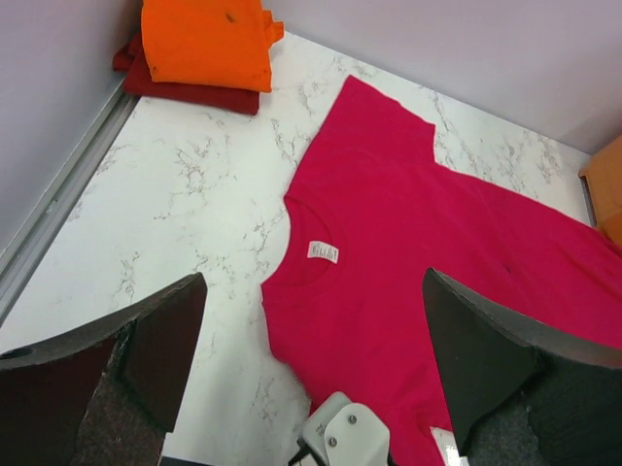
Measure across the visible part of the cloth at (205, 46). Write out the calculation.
Physical size: about 17.7 cm
Opposite edges: (144, 46), (269, 46)
Size in pixels = 269 - 144 = 125 px
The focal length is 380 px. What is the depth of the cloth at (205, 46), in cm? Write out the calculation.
Depth = focal length * physical size / size in pixels = 380 * 17.7 / 125 = 53.8 cm
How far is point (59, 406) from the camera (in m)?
0.066
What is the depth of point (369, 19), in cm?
67.8
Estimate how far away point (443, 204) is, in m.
0.627
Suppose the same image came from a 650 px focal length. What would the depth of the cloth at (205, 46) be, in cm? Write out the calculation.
Depth = focal length * physical size / size in pixels = 650 * 17.7 / 125 = 92.0 cm
